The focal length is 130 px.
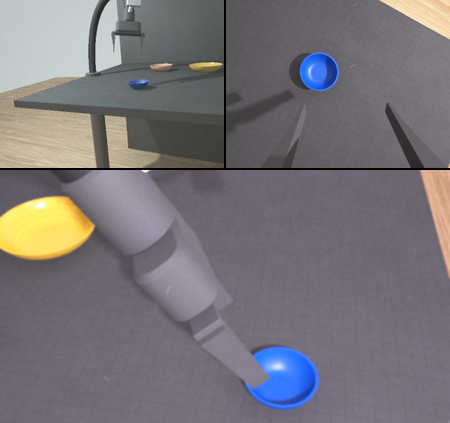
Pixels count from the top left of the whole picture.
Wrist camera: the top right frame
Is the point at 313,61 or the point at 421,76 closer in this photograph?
the point at 313,61

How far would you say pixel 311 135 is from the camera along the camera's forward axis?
11.99 inches

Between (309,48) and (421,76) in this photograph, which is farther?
(421,76)

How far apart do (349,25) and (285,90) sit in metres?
0.220

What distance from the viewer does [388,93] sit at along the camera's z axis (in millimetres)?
333

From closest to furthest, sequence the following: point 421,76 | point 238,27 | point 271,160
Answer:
point 271,160 → point 238,27 → point 421,76

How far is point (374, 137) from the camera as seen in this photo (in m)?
0.328

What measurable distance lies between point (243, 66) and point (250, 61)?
1.8 centimetres

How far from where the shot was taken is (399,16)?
0.335m

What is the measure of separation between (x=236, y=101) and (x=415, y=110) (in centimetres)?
43.8

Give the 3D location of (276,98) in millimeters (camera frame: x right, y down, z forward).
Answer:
(-140, 34, 292)

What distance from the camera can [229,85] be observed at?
277mm

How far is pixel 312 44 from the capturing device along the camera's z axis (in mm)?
302

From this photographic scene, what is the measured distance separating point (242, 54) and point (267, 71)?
63 mm

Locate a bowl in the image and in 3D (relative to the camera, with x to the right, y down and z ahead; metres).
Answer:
(319, 72), at (-0.044, -0.029, 0.302)

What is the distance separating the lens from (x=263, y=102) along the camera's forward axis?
0.945 feet

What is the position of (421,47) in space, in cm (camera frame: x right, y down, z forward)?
(22.6, -10.0, 34.5)

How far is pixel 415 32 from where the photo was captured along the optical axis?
0.342 metres
